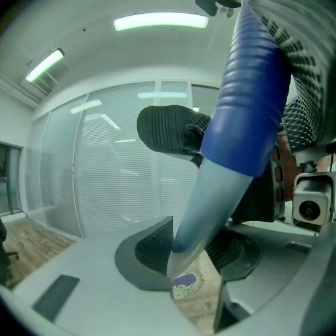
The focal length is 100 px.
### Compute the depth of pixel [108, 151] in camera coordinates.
1.217 m

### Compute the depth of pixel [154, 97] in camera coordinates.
1.234 m

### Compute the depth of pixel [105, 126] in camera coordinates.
1.241 m

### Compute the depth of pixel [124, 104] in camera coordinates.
1.252 m

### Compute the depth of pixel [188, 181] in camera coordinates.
1.160 m

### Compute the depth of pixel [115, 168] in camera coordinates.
1.200 m

